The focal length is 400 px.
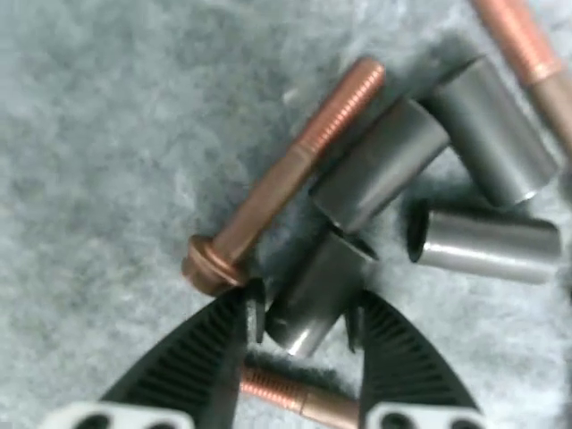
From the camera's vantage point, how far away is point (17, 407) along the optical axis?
0.401 ft

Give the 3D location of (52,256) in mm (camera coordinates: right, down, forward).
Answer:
(-66, 11, 109)

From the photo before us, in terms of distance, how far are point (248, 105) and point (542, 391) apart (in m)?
0.114

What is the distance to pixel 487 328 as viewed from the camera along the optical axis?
0.111 metres

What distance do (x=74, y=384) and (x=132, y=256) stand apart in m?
0.046

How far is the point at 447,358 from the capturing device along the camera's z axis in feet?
0.374

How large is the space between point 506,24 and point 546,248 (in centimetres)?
5.0

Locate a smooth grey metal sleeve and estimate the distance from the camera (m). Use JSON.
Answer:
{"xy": [322, 272], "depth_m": 0.099}

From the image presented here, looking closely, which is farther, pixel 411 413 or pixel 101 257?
pixel 101 257

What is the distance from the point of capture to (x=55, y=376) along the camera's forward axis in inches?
4.68

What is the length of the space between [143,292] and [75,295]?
19 millimetres

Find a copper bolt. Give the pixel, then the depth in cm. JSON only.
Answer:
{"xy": [286, 175], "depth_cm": 9.7}

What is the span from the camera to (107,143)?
100 mm

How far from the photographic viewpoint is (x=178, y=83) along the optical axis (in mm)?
96

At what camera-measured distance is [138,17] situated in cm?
9.3

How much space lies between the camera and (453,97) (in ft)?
0.280

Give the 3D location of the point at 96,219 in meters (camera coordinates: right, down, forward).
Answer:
(-0.052, 0.001, 0.106)

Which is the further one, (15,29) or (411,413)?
(15,29)
